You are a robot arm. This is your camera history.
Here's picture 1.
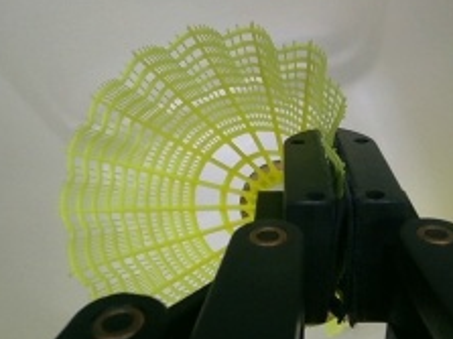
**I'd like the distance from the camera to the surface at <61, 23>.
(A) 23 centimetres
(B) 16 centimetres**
A

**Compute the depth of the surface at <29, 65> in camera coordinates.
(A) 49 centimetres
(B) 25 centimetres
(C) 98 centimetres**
B

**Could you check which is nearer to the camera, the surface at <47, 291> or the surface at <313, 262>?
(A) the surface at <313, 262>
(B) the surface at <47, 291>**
A

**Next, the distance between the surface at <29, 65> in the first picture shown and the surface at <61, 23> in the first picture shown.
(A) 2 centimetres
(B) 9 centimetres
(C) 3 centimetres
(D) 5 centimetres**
C

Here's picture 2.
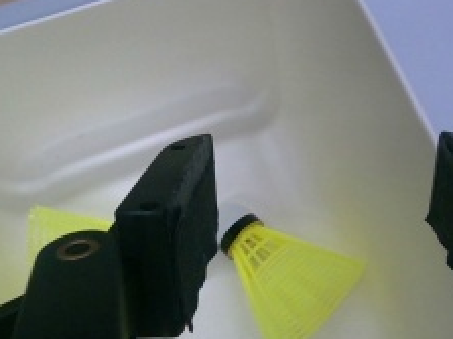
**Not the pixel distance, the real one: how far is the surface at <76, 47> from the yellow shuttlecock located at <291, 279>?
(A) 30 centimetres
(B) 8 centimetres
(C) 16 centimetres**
C

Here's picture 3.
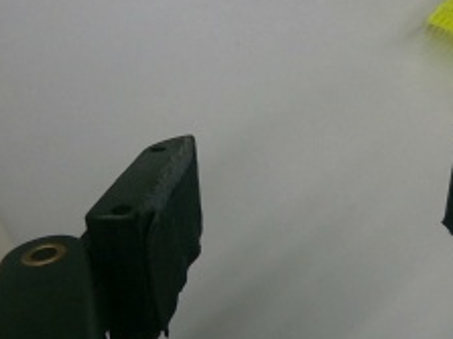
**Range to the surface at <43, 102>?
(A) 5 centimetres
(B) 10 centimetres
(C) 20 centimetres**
C

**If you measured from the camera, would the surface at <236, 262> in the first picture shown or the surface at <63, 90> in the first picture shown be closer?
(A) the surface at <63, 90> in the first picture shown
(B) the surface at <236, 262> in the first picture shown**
B

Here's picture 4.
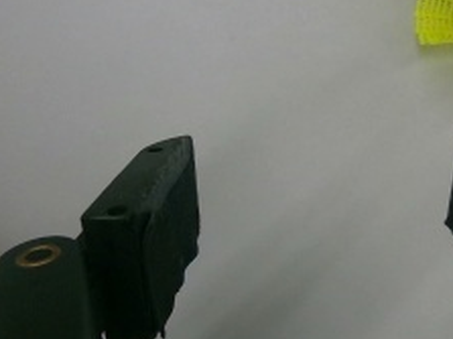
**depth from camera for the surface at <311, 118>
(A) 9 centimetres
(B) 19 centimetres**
B

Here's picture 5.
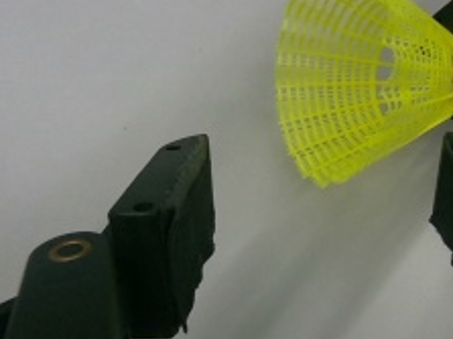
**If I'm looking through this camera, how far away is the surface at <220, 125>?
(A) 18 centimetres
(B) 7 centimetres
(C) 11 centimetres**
A

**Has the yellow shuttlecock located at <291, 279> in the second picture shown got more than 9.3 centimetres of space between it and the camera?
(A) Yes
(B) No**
A

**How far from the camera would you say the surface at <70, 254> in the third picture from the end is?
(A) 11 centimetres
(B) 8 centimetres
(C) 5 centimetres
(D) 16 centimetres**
B

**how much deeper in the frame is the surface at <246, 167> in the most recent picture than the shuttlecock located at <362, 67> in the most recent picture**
4 centimetres.

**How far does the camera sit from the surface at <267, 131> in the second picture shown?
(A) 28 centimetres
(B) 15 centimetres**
A

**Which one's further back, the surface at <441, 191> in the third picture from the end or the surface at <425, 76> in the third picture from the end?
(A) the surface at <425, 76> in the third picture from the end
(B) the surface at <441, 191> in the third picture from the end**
A

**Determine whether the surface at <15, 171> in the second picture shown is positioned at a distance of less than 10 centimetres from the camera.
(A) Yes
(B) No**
B

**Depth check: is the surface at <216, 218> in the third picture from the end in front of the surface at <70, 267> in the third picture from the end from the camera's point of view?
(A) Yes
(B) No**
B

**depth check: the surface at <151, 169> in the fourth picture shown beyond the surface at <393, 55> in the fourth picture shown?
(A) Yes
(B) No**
B

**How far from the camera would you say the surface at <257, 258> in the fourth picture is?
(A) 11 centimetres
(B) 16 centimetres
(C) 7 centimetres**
B

